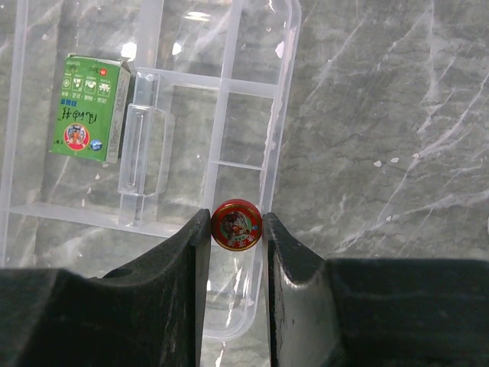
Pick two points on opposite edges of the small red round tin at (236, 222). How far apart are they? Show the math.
Real size ≈ 2.6 cm
Edge pixels: (236, 199), (236, 251)
Size in the image = 251 - 199 = 52 px
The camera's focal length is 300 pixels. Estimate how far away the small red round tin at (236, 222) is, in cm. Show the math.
Distance = focal length * real size / size in the image = 300 * 2.6 / 52 = 15.0 cm
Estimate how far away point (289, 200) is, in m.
0.191
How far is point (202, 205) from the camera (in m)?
0.193
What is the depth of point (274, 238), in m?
0.103
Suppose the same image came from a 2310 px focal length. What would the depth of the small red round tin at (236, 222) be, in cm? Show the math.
Distance = focal length * real size / size in the image = 2310 * 2.6 / 52 = 115.5 cm
